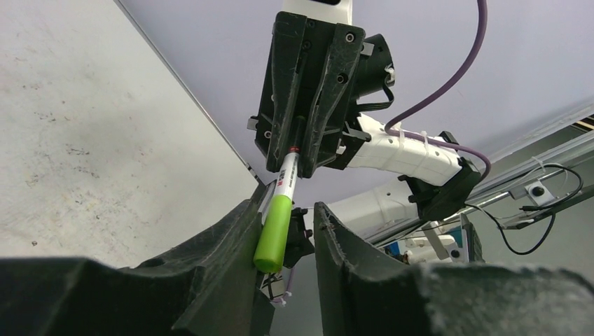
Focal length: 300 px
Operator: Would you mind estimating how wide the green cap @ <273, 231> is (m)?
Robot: Just about 0.011 m.
